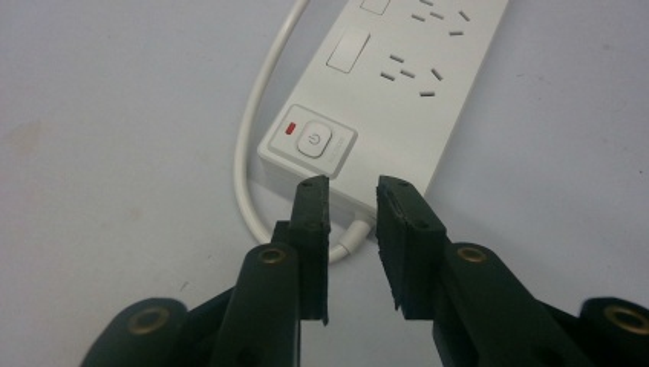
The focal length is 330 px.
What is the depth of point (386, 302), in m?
0.169
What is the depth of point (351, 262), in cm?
17.5
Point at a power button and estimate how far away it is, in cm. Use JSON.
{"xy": [316, 133], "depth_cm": 16.6}
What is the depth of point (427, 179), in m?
0.162
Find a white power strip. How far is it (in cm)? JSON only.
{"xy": [362, 127], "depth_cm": 16.9}
